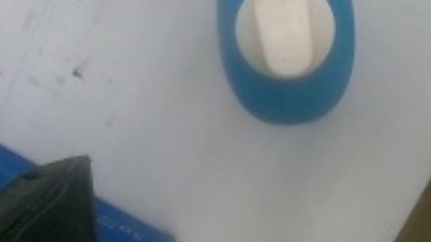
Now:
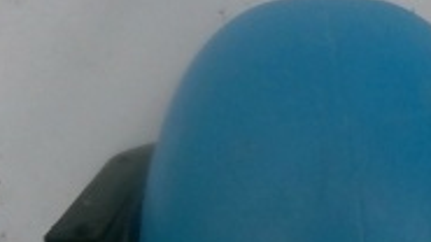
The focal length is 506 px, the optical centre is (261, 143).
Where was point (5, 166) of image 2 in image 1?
[116, 71]
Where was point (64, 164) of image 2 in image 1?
[151, 68]
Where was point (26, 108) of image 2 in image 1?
[129, 34]
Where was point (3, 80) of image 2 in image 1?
[115, 17]
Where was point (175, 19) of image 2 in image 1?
out of view
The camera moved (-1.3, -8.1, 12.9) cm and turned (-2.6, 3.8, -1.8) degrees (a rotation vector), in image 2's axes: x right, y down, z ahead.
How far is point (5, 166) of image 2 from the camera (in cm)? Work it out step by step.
Same point in image 1: (116, 71)
Lens distortion: small
Without the rotation = (116, 71) rotated by (2.6, -3.8, 1.8) degrees = (80, 40)
Disparity in y = 40 - 166 = -126 px
Pixels from centre = 40 - 143 = -103 px
Depth = (focal length * move down - pixels from centre * move ahead) / disparity = (506 * (-8.1) - (-103) * 12.9) / (-126) = (-4098.6 - (-1328.7)) / (-126) = -2769.9 / (-126) = 22.0 cm
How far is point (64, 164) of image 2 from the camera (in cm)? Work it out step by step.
Same point in image 1: (151, 68)
Lens distortion: small
Without the rotation = (151, 68) rotated by (2.6, -3.8, 1.8) degrees = (117, 39)
Disparity in y = 39 - 164 = -125 px
Pixels from centre = 39 - 143 = -104 px
Depth = (focal length * move down - pixels from centre * move ahead) / disparity = (506 * (-8.1) - (-104) * 12.9) / (-125) = (-4098.6 - (-1341.6)) / (-125) = -2757 / (-125) = 22.1 cm
